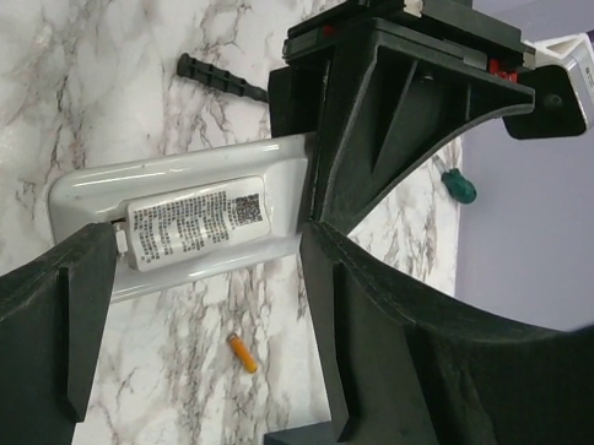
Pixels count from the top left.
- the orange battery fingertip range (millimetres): 329
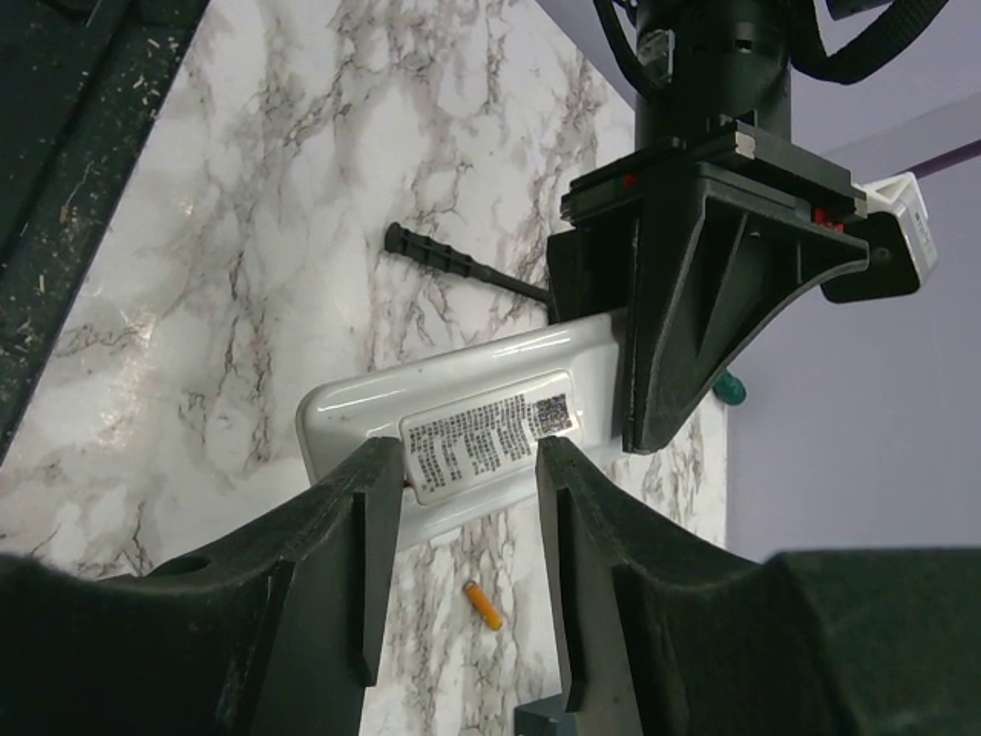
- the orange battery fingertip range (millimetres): 321
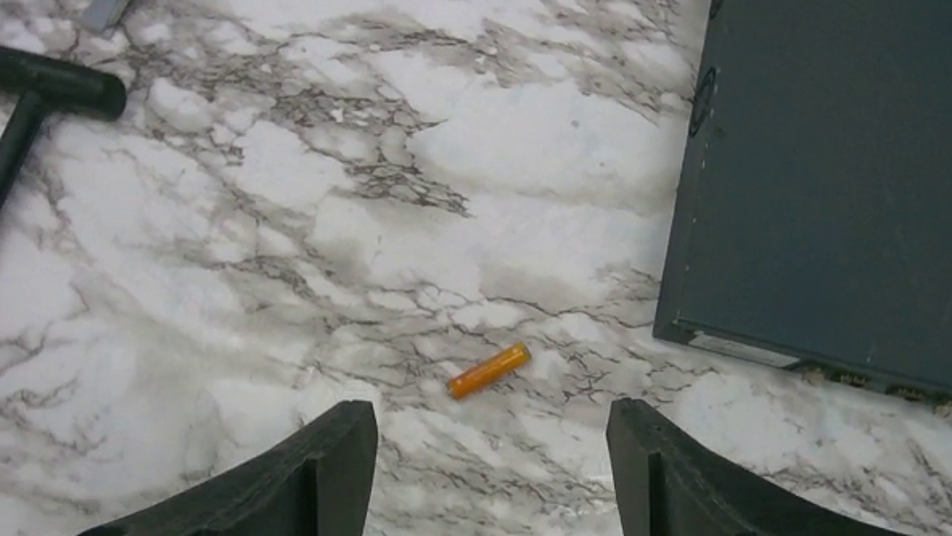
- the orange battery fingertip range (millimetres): 158
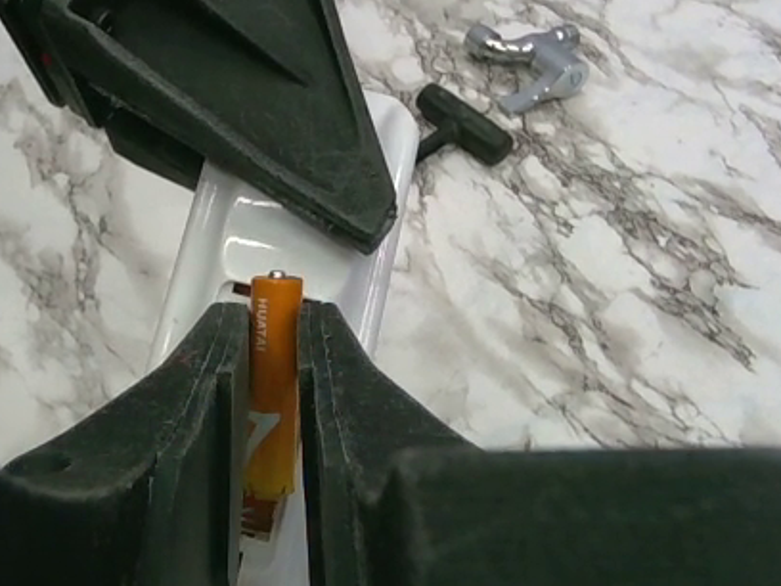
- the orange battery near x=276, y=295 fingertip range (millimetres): 6
